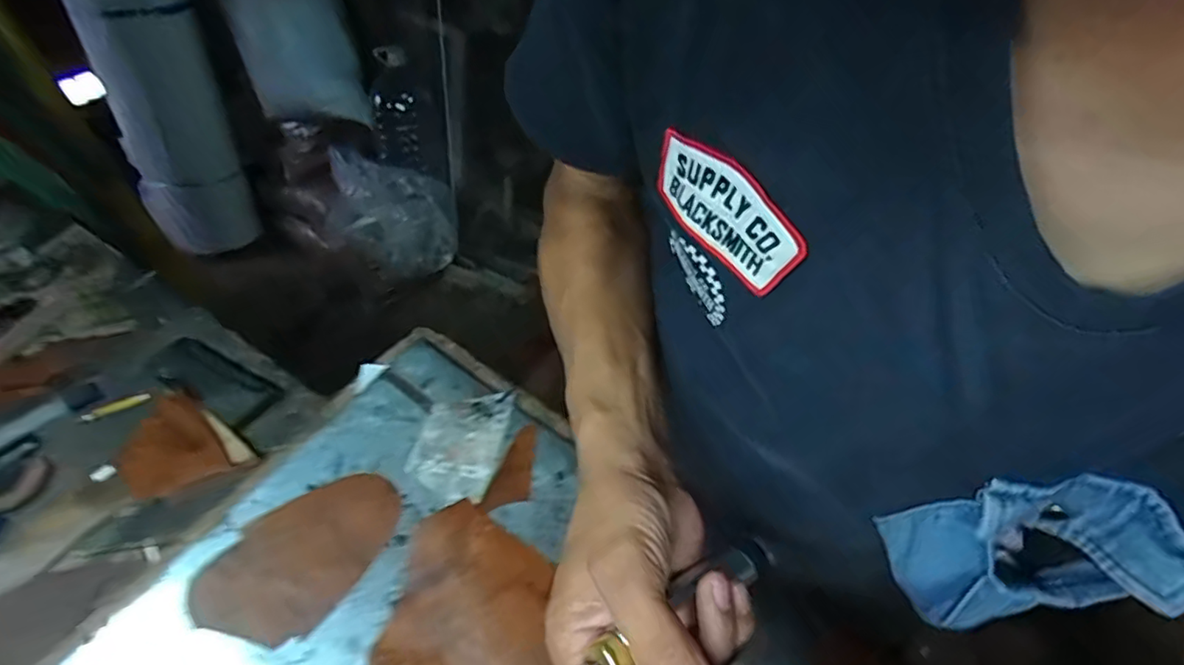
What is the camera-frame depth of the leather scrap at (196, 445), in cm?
54.2
